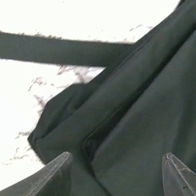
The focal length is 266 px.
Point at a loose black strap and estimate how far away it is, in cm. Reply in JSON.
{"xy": [46, 48], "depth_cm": 24.6}
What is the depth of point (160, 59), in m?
0.248
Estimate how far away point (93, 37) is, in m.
0.258
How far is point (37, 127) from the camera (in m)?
0.251
